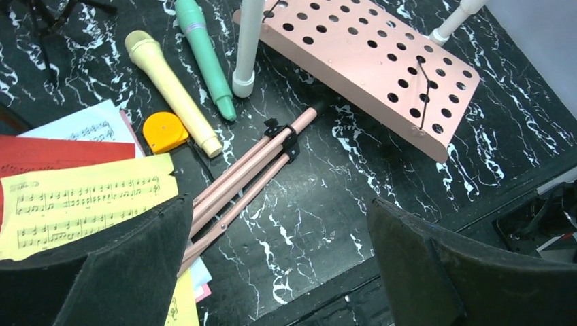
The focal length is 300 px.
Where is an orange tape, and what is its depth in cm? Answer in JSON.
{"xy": [165, 130], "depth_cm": 43.1}
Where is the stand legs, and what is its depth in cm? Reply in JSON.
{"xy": [248, 173], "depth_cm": 41.9}
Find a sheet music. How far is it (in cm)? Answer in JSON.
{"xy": [81, 200], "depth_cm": 38.9}
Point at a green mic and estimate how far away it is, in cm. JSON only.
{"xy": [204, 58], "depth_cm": 47.3}
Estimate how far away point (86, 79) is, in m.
0.46
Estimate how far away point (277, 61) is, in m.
0.54
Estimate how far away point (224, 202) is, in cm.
40.2
